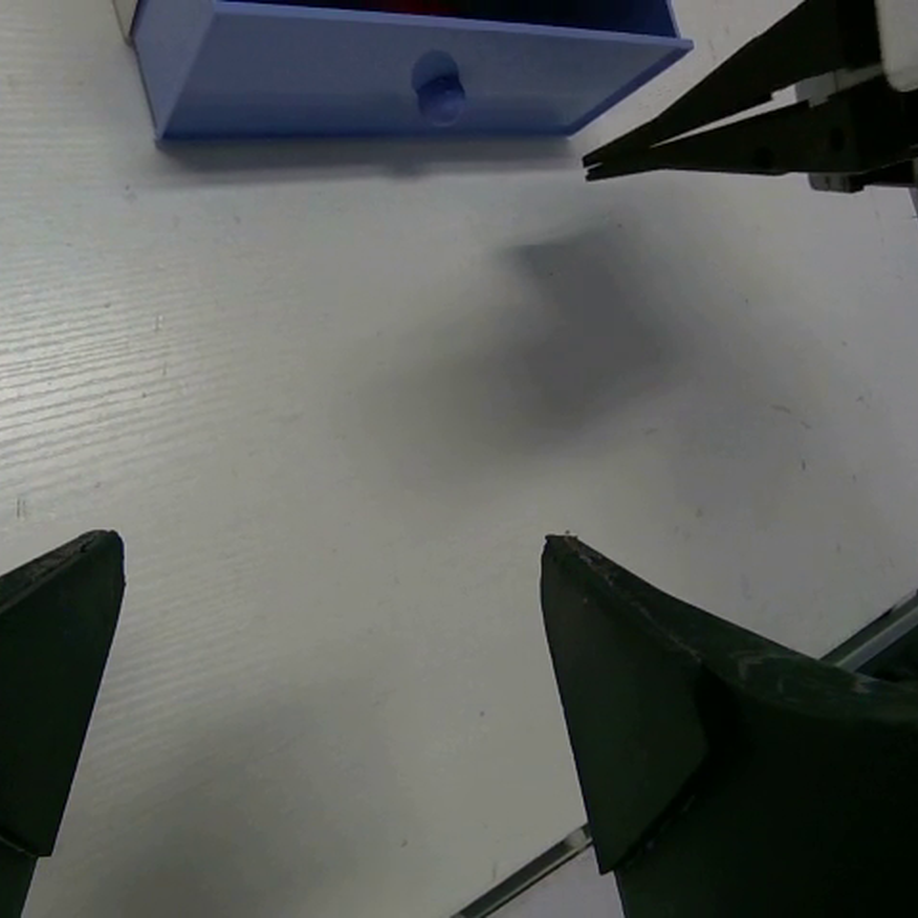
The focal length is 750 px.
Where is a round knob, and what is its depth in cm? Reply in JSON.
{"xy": [442, 96], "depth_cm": 29.9}
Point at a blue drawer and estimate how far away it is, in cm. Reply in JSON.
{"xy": [230, 67], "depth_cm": 25.0}
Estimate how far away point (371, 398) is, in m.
0.315
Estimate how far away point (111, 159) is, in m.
0.278
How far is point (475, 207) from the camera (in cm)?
35.6
